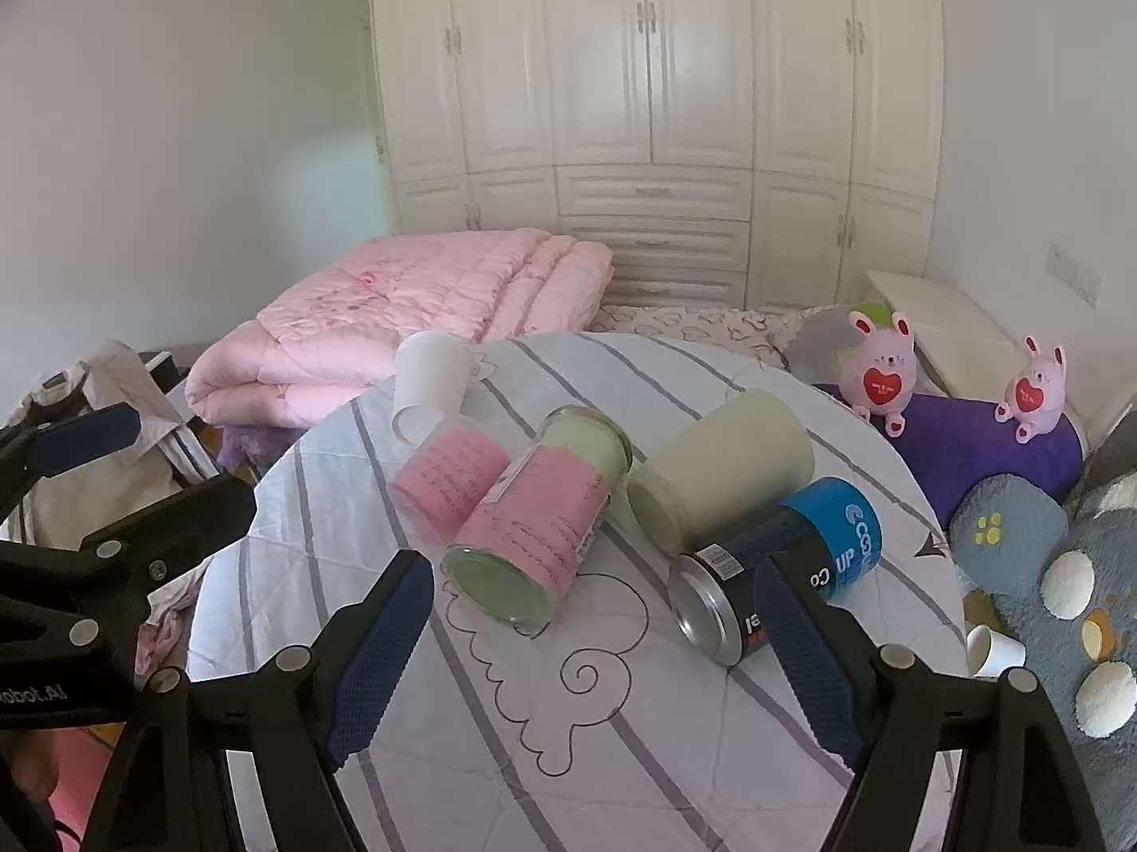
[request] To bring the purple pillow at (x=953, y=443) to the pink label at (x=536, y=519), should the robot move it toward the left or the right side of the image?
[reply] left
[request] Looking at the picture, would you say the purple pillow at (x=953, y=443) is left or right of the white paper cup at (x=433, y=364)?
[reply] right
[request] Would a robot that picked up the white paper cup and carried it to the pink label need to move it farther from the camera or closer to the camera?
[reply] closer
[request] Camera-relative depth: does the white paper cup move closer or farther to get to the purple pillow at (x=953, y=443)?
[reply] farther
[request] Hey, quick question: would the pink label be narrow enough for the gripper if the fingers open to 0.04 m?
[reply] Nope.
